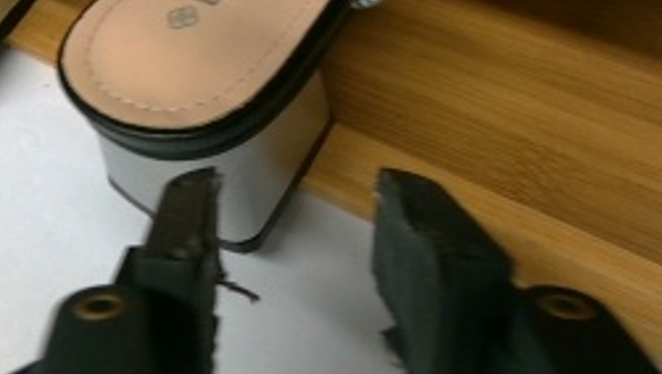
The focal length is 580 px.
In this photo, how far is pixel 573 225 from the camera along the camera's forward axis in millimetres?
157

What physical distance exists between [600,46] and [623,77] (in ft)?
0.040

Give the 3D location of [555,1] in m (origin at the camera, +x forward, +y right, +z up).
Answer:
(0.190, 0.069, 0.058)

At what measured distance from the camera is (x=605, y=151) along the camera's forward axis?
168mm

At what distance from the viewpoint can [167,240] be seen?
76mm

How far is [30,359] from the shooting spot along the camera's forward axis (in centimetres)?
15.1

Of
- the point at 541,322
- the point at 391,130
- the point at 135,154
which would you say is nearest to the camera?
the point at 541,322

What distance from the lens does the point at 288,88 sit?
0.128m

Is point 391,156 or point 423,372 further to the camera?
point 391,156

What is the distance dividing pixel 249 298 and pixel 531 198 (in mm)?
80

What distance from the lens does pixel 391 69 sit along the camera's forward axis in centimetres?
18.1

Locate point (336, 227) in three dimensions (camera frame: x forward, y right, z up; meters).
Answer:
(0.165, 0.001, -0.012)

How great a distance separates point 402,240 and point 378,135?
0.085 metres

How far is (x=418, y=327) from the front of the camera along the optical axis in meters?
0.085

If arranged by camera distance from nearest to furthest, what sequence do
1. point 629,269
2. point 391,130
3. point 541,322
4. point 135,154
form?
point 541,322, point 135,154, point 629,269, point 391,130

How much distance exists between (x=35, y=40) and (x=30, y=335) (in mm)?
100

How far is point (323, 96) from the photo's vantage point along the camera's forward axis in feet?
0.535

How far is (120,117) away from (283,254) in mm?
64

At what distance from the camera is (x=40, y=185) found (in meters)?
0.172

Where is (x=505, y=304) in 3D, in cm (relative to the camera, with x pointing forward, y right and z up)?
(7.6, 2.1, -1.5)

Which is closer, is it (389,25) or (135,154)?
(135,154)

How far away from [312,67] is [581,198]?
0.266ft

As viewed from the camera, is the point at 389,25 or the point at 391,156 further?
the point at 389,25
